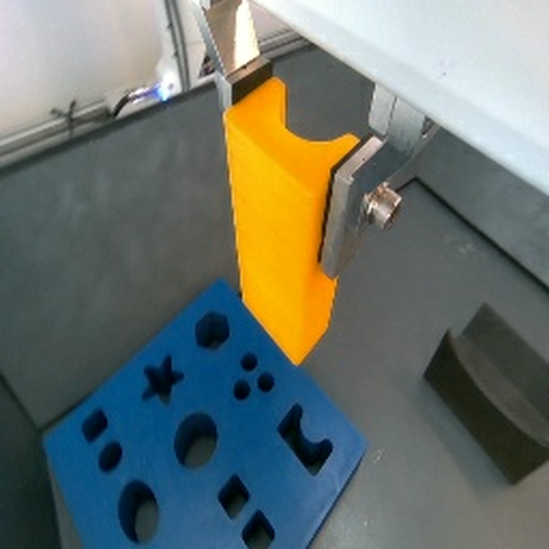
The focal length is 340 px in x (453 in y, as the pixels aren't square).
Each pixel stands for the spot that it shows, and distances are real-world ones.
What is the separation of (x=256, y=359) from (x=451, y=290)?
30.2 cm

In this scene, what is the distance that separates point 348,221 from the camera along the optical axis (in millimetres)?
109

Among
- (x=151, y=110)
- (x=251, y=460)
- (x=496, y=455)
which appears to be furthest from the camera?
(x=151, y=110)

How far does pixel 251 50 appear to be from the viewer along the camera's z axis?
0.131 meters

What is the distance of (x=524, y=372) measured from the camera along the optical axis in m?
0.395

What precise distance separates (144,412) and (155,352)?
54 millimetres

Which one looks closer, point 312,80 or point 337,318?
point 337,318

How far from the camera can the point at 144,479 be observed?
0.312 meters

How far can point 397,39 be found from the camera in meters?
0.074

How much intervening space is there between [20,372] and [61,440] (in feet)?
0.303

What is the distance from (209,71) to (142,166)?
258mm

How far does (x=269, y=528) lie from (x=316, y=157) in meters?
0.278

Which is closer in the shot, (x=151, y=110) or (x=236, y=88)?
(x=236, y=88)

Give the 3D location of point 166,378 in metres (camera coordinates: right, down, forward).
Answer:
(-0.117, 0.088, 0.386)

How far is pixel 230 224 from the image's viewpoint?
46.6cm

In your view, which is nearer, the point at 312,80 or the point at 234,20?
the point at 234,20

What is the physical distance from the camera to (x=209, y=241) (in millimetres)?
455

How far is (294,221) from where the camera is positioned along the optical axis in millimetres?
121

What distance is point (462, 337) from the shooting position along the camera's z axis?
0.436 meters

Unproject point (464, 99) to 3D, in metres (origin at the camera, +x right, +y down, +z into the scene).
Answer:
(0.040, -0.027, 0.067)

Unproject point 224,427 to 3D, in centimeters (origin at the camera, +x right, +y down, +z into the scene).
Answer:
(-4.4, 11.4, 33.6)

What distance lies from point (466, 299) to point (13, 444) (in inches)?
22.39

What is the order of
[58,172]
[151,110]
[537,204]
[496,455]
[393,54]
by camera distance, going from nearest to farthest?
[393,54], [496,455], [58,172], [151,110], [537,204]
